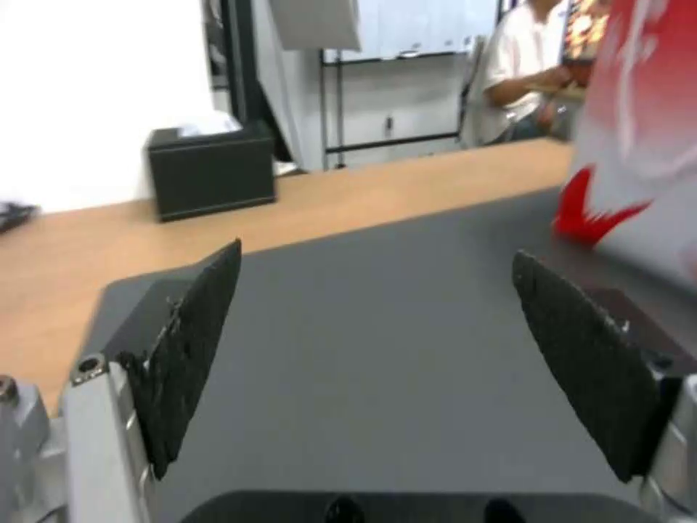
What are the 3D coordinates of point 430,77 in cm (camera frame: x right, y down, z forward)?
(74.4, -123.8, 312.7)

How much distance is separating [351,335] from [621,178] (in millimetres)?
360

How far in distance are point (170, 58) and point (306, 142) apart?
2.43 metres

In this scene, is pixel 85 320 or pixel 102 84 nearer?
pixel 85 320

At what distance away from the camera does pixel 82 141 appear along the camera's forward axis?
0.61 m

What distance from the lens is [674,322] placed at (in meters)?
0.38

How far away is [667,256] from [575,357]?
436 millimetres

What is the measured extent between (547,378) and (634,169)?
23.8cm

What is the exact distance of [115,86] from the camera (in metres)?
0.60

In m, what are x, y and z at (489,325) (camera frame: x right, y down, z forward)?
(0.152, 0.051, 0.374)

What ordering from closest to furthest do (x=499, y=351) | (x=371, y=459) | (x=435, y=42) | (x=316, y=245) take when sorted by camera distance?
(x=371, y=459) → (x=499, y=351) → (x=316, y=245) → (x=435, y=42)

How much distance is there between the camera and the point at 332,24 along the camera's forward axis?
5.464 feet

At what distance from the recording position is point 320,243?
516mm

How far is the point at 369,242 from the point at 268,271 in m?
0.15

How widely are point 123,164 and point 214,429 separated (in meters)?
0.53

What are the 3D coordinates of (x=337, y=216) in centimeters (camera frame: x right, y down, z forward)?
(-1.7, -5.8, 59.3)

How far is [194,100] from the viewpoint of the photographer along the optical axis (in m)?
0.66

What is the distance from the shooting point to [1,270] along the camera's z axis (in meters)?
0.47

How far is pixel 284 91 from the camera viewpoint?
8.931ft

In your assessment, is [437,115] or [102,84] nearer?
[102,84]

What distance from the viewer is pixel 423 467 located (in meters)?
0.26

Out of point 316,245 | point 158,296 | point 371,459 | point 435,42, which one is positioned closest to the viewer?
point 158,296

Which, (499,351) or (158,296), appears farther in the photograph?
(499,351)
